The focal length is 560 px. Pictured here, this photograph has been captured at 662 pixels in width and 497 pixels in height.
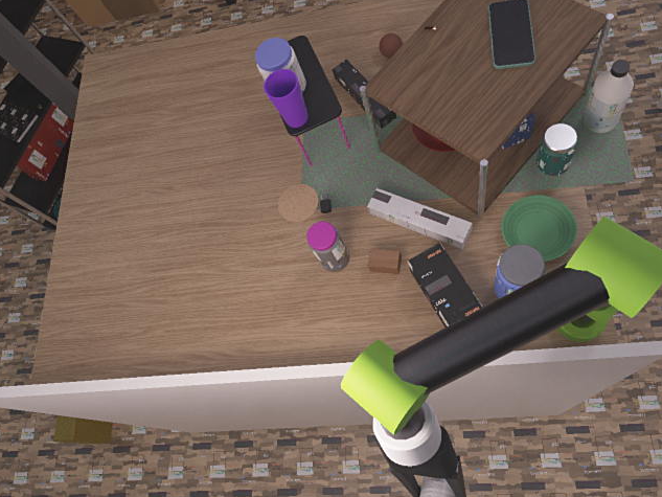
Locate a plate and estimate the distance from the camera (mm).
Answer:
(540, 225), 1123 mm

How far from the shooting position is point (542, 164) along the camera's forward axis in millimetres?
1138

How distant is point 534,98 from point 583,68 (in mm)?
1426

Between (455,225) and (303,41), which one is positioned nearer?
(455,225)

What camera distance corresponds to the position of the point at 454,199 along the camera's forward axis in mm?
1185

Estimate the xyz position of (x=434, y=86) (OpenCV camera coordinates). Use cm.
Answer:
(19.0, -29.8, 103.1)

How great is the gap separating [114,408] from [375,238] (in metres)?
0.695

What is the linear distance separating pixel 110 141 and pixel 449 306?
38.35 inches

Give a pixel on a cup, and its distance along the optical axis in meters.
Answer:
(290, 103), 1.058 meters

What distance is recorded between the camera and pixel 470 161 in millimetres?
1194

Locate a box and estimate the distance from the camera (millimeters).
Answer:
(419, 218), 1147 millimeters

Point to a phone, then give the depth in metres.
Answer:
[511, 34], 1.025 metres

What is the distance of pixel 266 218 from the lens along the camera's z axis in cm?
127.1

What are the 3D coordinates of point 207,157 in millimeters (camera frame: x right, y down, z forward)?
(-302, -222, 1368)

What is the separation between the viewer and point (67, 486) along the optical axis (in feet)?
6.655

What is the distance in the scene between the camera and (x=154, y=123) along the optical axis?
4.734 feet

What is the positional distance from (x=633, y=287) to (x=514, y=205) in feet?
2.132

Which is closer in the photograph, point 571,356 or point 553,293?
point 553,293

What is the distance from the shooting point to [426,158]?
121.9cm

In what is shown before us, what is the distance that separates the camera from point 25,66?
182.3 cm
